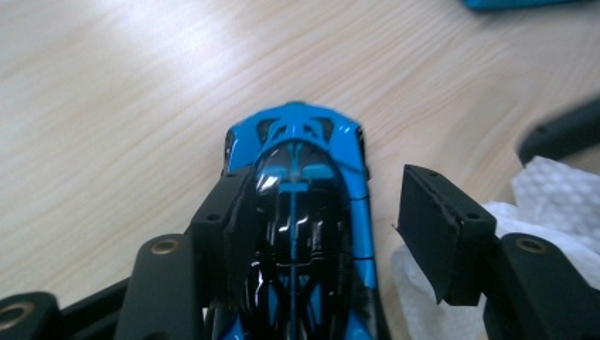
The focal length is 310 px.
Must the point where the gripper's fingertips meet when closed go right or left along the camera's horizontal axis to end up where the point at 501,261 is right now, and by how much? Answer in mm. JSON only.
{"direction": "right", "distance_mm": 30}

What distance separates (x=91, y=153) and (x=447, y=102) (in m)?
0.211

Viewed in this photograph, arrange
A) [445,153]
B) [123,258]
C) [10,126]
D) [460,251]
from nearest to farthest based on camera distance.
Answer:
[460,251]
[123,258]
[445,153]
[10,126]

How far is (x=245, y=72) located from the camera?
0.203 metres

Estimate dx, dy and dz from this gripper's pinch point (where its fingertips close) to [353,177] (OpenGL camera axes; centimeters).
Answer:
(1.4, 0.4, -2.2)

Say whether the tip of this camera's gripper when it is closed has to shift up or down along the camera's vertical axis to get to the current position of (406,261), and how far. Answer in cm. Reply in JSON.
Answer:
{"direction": "down", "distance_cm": 3.1}

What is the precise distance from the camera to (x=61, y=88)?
0.202m

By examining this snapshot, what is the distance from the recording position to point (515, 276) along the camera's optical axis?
0.054 metres

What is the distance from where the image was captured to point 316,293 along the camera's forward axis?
10.5cm

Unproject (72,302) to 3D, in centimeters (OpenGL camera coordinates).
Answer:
(-10.1, -5.9, -13.6)

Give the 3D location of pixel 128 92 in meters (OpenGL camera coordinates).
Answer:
(-0.112, 0.050, -0.198)

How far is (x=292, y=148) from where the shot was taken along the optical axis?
144 millimetres

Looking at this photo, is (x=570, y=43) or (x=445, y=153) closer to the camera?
(x=445, y=153)

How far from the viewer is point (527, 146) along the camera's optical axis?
0.136 meters

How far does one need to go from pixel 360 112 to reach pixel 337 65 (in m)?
0.042

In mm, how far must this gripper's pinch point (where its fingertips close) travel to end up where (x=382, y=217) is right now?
50

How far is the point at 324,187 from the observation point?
0.126 m

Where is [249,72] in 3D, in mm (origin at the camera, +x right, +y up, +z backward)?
(-34, 64, -203)

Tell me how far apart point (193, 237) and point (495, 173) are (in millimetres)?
155

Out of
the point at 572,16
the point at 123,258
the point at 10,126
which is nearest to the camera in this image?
the point at 123,258

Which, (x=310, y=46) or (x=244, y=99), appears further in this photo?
(x=310, y=46)

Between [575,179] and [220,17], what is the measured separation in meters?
0.235

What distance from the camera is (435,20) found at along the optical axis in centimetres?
22.3

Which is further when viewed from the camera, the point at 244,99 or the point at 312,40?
the point at 312,40

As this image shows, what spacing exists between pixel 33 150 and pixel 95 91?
0.051 meters

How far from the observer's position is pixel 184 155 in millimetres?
173

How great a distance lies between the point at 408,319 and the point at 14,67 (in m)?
0.291
